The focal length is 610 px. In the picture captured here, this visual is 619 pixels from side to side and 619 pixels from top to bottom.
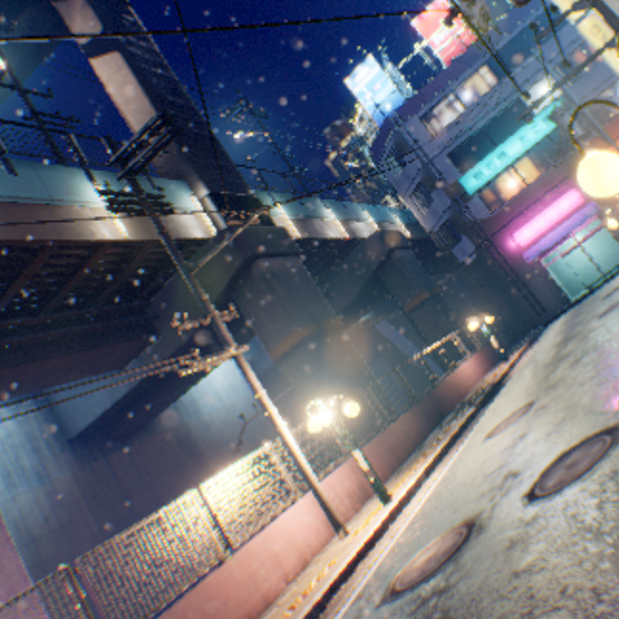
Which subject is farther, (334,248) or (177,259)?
(334,248)

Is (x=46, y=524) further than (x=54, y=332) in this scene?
Yes

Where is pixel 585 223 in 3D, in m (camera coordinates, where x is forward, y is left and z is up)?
(32.90, -15.84, 4.92)

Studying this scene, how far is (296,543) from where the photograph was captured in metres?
12.7

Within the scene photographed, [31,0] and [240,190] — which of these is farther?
[31,0]

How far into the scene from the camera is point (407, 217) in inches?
1681

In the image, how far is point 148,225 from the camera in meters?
19.4

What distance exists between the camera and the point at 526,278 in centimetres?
3452

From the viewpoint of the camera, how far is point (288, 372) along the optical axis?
2130cm

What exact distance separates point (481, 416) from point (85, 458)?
15088 millimetres

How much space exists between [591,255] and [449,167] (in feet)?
34.0

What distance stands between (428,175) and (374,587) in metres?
31.0

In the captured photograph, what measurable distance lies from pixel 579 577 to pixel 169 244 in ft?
36.7

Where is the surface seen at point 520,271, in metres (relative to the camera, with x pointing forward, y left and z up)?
(34.61, -12.37, 2.31)

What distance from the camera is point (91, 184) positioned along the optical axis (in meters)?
18.4

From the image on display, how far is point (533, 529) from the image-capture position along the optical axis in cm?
597

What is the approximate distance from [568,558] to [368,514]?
8568 millimetres

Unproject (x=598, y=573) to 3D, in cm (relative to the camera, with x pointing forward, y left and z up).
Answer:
(427, -197, -174)

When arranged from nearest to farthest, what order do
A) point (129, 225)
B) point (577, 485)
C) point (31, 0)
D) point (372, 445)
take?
1. point (577, 485)
2. point (372, 445)
3. point (129, 225)
4. point (31, 0)

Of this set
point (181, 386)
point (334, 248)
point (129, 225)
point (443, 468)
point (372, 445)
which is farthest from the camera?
point (334, 248)

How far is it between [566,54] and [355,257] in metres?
17.0

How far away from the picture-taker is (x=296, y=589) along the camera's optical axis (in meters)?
11.3

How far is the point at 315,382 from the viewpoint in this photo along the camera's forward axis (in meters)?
20.9
